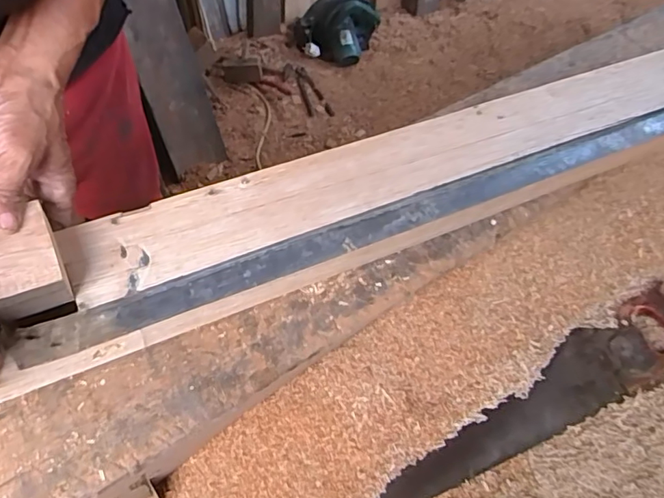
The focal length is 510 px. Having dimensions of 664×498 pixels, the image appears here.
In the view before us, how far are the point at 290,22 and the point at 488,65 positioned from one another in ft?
2.15

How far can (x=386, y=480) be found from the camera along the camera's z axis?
69.5 cm

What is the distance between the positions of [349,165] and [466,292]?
30.9cm

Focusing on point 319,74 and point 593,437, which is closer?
point 593,437

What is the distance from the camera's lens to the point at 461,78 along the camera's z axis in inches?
65.77

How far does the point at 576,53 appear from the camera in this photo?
772 millimetres

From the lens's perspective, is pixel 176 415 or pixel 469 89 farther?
pixel 469 89

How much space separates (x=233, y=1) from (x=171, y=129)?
28.75 inches

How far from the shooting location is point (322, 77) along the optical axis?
5.139 feet

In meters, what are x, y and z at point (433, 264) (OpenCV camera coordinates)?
(0.102, 0.016, 0.550)

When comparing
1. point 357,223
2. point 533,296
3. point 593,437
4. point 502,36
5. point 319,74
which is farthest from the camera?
point 502,36

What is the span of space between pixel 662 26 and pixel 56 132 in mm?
857

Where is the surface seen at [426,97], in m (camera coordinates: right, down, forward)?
(0.268, -0.449, 1.552)

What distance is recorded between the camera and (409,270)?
1.751ft

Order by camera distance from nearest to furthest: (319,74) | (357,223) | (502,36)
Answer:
(357,223)
(319,74)
(502,36)

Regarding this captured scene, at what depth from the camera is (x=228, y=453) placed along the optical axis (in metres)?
0.68

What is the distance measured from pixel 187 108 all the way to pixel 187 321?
86.2 cm

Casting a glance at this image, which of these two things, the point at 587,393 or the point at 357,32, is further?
the point at 357,32

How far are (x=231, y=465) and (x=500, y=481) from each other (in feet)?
1.11

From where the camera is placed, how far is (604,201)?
76.2 centimetres

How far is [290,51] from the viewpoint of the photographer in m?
1.64

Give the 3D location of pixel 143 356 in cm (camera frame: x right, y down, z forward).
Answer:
(-16.8, 9.5, 43.8)

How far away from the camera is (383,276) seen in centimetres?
52.6
